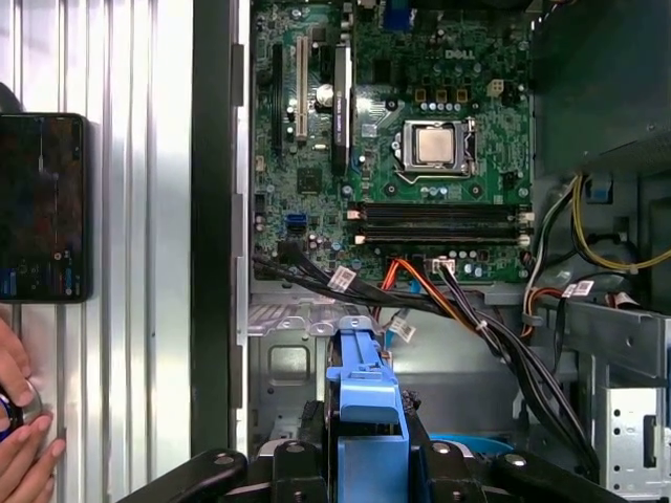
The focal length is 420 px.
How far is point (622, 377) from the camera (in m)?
0.254
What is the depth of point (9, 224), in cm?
35.6
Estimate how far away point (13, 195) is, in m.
0.356
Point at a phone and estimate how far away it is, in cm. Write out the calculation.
Position in the image: (43, 146)
Edges: (45, 113), (45, 302)
Size in the image = 302 - 113 = 189 px
Physical size: about 16.4 cm
Depth = focal length * physical size / size in the image = 420 * 16.4 / 189 = 36.4 cm
